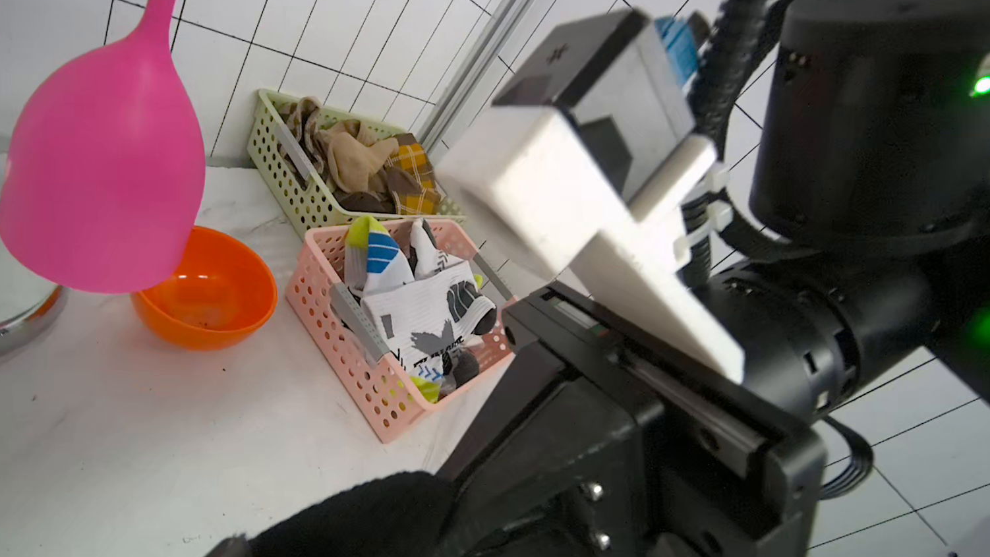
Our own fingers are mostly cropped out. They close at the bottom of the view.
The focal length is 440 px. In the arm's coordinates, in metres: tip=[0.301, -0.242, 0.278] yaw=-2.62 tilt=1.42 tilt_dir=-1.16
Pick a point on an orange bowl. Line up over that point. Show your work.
Orange bowl: at (211, 311)
Where the gripper would land: below the picture
Offset right in the picture ≈ -0.074 m
Offset up in the picture ≈ 0.267 m
Picture right, in the arm's axes = (cos(yaw), sin(yaw)) = (cos(-2.62), sin(-2.62)) = (-0.867, -0.498)
Picture up, in the arm's axes = (-sin(yaw), cos(yaw)) = (0.498, -0.867)
Move = offset right × picture right + offset up × picture up = -0.074 × (-0.867, -0.498) + 0.267 × (0.498, -0.867) = (0.197, -0.195) m
Goal = tip + move = (0.301, -0.242) + (0.197, -0.195) = (0.498, -0.437) m
Length of the move = √(0.197² + (-0.195)²) = 0.277 m
Lined up to begin with (within 0.02 m)? 0.277 ≥ 0.02, so no
